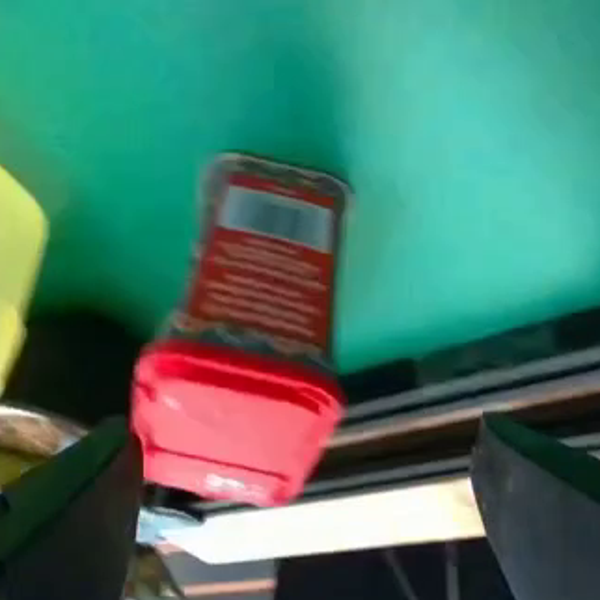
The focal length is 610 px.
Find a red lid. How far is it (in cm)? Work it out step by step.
Location: (237, 410)
Edge pixels: (132, 402), (322, 446)
Apparent span = √((322 - 132)² + (446 - 402)²) = 195 px
Physical span ≈ 4.7 cm
Distance = focal length · physical span / apparent span = 610 · 4.7 / 195 = 14.7 cm
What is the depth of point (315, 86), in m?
0.165
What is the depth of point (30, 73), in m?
0.173
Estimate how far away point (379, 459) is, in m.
0.288
